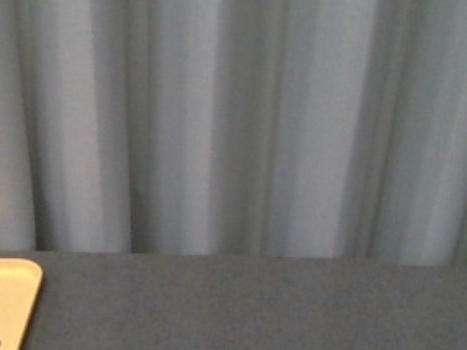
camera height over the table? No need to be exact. 35 centimetres
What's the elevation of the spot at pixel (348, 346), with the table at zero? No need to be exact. 0 centimetres
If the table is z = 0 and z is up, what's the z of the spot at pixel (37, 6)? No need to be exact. 26 centimetres
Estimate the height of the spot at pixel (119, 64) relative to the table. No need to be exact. 21 centimetres
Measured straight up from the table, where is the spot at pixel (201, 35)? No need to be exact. 24 centimetres
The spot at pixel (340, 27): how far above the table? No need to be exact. 24 centimetres
